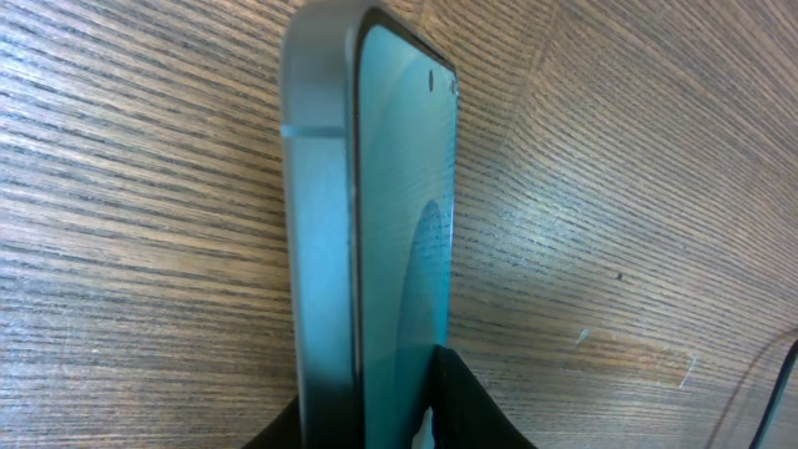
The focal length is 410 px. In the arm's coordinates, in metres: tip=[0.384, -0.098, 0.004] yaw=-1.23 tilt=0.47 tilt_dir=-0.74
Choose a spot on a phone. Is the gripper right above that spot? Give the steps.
Phone: pixel (367, 79)
Spot straight below the gripper: (395, 368)
Offset right in the image ~ -0.014 m
Offset up in the image ~ 0.062 m
Image right, in the arm's axes = (cos(yaw), sin(yaw)) = (cos(-1.23), sin(-1.23)) = (0.334, -0.942)
Image up, in the arm's axes = (-sin(yaw), cos(yaw)) = (0.942, 0.334)
Move = offset right * image right + offset up * image up = -0.014 * (0.334, -0.942) + 0.062 * (0.942, 0.334) = (0.054, 0.034) m
Goal = tip + move = (0.384, -0.098) + (0.054, 0.034) = (0.438, -0.064) m
Distance to move = sqrt(0.054**2 + 0.034**2) = 0.064 m
Lined up (within 0.02 m)? 0.064 >= 0.02, so no
